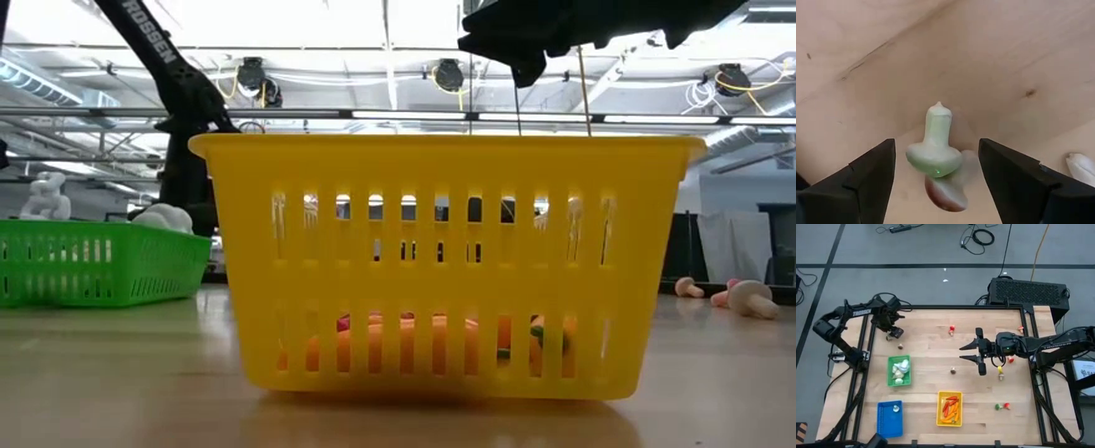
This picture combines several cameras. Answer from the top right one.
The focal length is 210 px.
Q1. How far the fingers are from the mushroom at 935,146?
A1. 0.2 in

